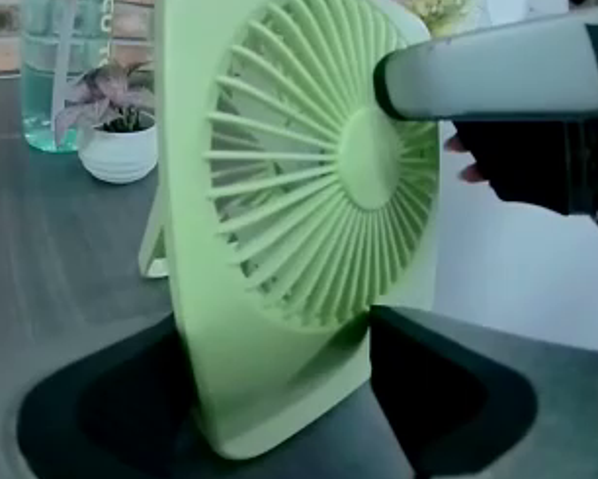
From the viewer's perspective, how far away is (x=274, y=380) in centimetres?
8.9

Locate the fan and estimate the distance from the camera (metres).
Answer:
[296,159], 0.076 metres

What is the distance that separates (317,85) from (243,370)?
0.08 metres

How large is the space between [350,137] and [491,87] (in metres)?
0.04

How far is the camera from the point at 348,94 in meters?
0.08

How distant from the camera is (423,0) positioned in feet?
1.30

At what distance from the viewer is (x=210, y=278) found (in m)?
0.07

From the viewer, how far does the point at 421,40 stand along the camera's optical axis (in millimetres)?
97

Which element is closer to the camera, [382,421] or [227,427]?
[227,427]

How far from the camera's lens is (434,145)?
111 mm

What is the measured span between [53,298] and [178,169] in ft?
0.37

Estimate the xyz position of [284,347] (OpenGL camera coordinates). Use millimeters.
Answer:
(-4, -32, -87)

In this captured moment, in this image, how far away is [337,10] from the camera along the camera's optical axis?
0.07m

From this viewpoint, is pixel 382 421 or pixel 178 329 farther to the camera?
pixel 382 421

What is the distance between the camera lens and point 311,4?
0.07 m

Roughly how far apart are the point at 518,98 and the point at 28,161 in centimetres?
29.6

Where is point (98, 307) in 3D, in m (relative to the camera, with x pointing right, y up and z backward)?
(-0.089, -0.035, -0.121)

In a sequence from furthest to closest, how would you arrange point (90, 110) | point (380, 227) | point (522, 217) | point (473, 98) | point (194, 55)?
point (522, 217), point (90, 110), point (380, 227), point (473, 98), point (194, 55)
